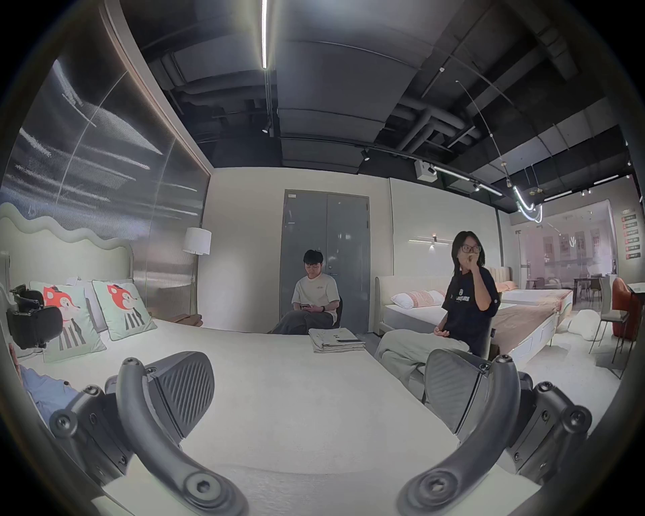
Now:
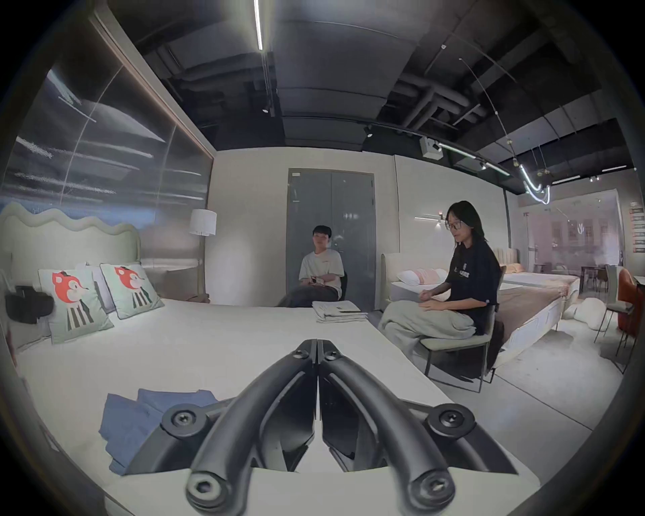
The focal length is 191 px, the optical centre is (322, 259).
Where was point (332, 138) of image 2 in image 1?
[329, 160]
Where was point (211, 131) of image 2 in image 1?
[209, 147]
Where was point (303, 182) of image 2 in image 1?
[299, 204]
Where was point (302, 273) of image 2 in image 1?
[295, 297]
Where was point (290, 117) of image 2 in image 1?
[289, 138]
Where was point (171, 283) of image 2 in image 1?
[163, 299]
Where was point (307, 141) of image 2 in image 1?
[304, 163]
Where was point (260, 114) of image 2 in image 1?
[260, 133]
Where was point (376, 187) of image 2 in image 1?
[371, 210]
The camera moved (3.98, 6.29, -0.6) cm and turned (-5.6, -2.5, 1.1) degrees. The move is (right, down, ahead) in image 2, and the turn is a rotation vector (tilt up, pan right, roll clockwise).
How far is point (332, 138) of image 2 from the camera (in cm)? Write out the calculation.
In image 1: (329, 160)
Lens distortion: too large to triangulate
Estimated depth ≈ 270.2 cm
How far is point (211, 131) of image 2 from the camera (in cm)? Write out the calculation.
In image 1: (209, 147)
Lens distortion: too large to triangulate
Estimated depth ≈ 275.8 cm
